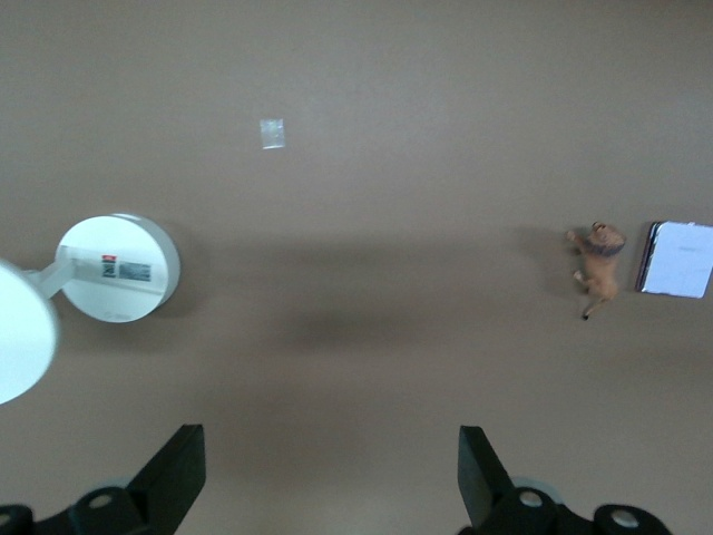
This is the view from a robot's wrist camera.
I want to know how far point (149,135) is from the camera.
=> Close to 0.461m.
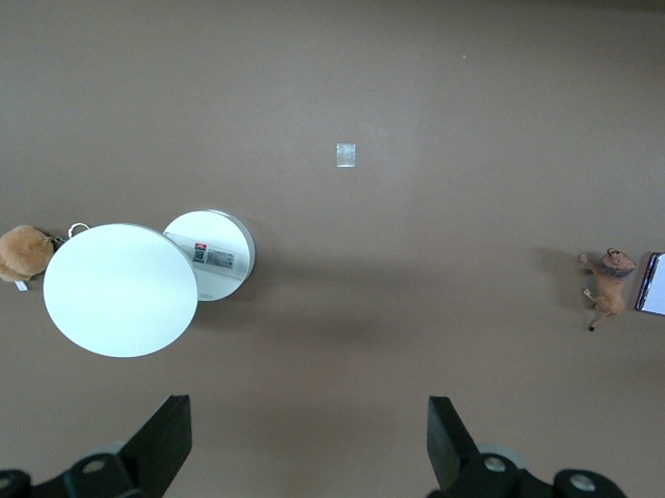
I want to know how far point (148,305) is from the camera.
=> Close to 0.339m.
